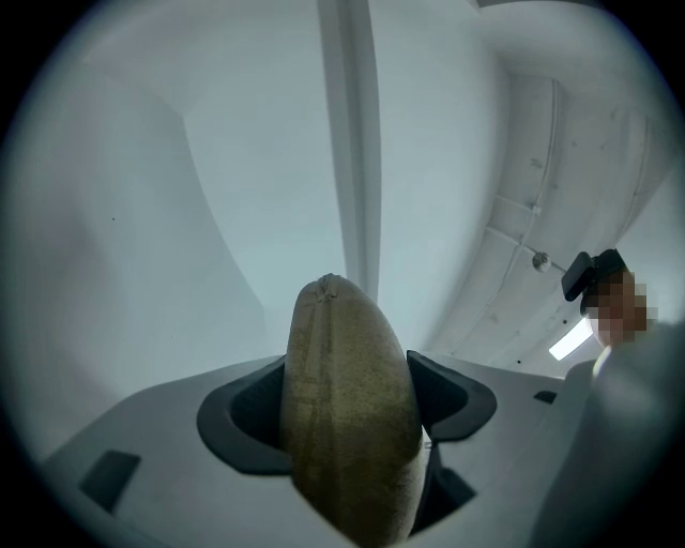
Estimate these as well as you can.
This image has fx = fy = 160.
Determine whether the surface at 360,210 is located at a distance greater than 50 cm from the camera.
Yep

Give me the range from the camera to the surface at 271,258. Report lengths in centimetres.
~83.5 cm

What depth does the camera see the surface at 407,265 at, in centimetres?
~116.7 cm

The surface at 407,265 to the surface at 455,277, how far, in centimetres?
~107.3 cm

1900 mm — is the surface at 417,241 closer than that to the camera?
Yep

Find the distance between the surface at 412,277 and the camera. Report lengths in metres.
~1.300 m

